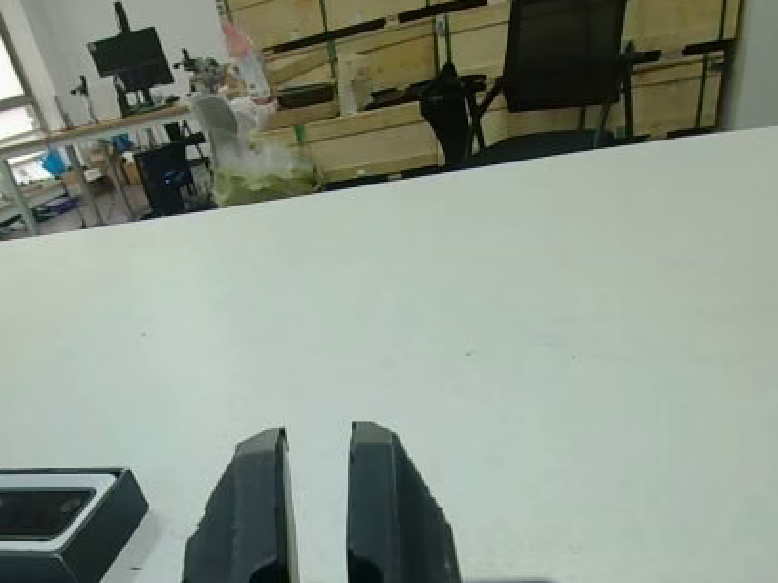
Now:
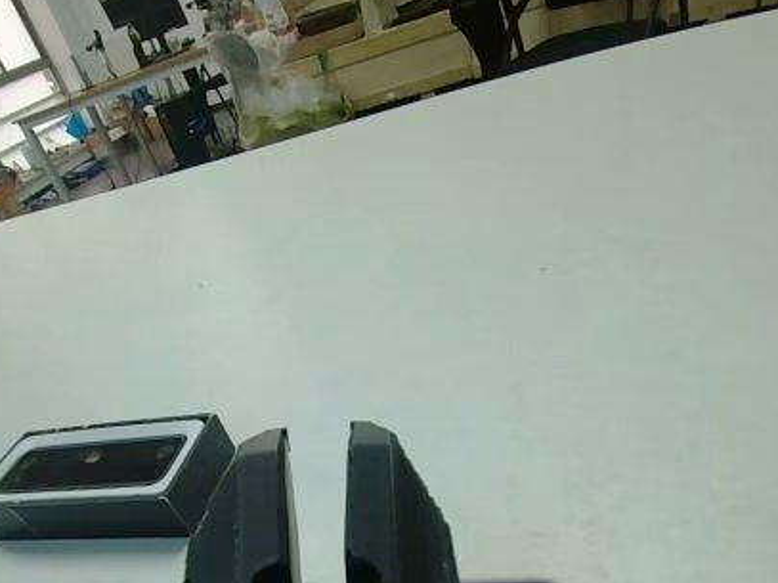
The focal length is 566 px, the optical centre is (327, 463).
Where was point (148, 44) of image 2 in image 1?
[132, 96]
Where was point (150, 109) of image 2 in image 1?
[128, 156]
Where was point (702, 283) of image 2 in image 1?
[608, 383]
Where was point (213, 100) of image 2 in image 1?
[191, 155]
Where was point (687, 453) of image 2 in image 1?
[577, 548]
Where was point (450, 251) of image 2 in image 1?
[385, 327]
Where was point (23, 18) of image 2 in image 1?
[12, 55]
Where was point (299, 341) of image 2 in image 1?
[230, 400]
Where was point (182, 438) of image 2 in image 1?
[90, 492]
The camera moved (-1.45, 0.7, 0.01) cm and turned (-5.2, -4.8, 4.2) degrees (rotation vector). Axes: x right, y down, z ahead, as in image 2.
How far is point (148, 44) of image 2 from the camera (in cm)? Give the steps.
Same point in image 1: (132, 96)
Lens distortion: small
Corrected for the turn = (132, 96) rotated by (5.2, 4.8, -4.2) degrees = (144, 45)
Disparity in x = 144 - 148 = -4 px, too small to triangulate
Estimated depth ~ 341.5 cm
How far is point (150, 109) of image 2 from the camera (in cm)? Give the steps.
Same point in image 1: (128, 156)
Lens distortion: small
Corrected for the turn = (128, 156) rotated by (5.2, 4.8, -4.2) degrees = (147, 110)
Disparity in x = 147 - 150 = -3 px, too small to triangulate
Estimated depth ~ 367.2 cm
